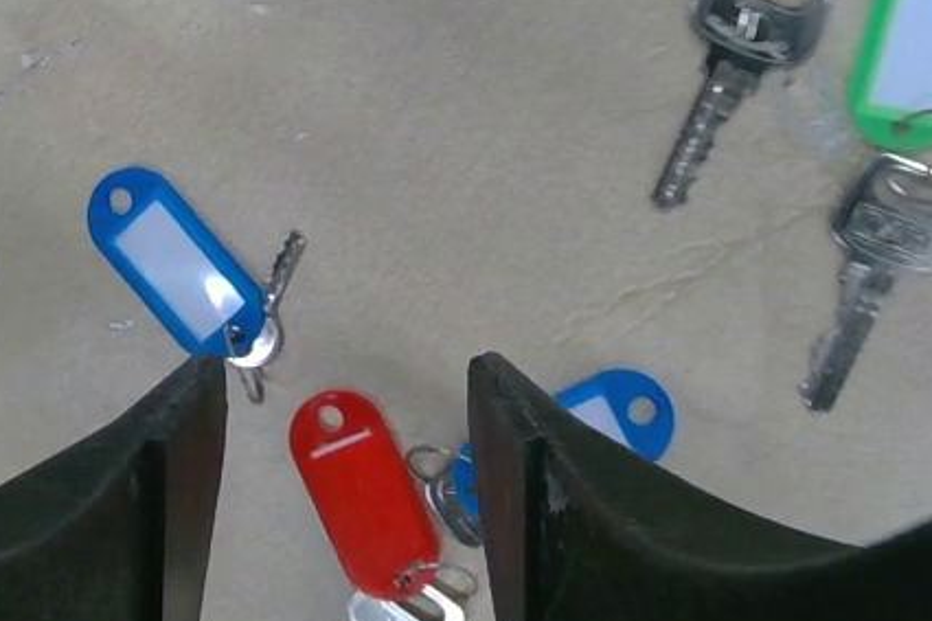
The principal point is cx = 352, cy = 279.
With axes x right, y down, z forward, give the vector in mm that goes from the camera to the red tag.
(-2, 37, 188)
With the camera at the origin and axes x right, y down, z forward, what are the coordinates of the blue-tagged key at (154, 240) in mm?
(-43, -9, 190)
